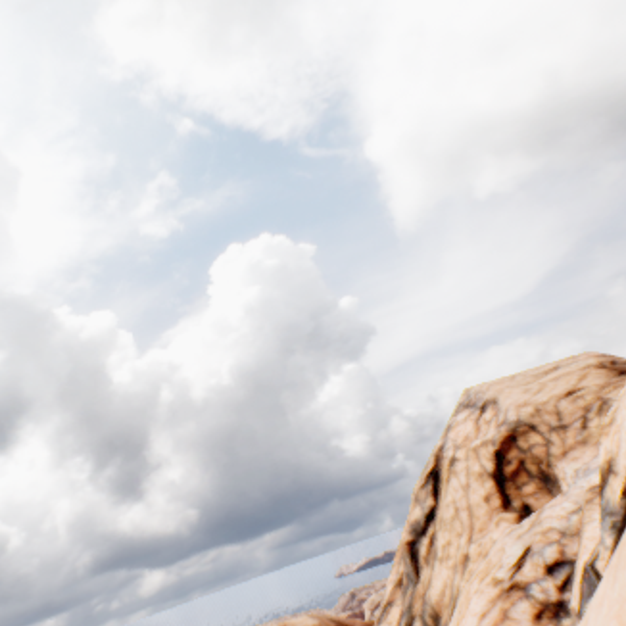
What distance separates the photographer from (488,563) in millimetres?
15198

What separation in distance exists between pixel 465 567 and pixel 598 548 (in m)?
6.55

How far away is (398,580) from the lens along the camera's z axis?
22022mm

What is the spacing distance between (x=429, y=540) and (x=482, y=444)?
4060 millimetres

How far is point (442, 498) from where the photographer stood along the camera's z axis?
2012 centimetres

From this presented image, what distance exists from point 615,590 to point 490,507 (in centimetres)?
1696

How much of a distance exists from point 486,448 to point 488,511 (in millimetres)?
1697

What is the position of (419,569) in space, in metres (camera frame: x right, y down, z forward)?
(3.16, 8.25, 20.46)

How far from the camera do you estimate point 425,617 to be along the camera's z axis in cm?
1900

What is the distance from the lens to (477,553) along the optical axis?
17.2 meters

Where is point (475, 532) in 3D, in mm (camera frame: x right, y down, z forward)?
(4209, 6073, 17810)

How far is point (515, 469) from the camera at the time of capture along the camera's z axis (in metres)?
17.5

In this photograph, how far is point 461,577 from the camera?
56.6ft

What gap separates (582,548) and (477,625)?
2.68 metres

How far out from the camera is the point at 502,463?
17779 millimetres

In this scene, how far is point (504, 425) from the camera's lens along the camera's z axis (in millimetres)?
18392

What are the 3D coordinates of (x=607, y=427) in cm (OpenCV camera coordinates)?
(451, 185, 1071)

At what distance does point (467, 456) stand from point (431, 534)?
323 cm
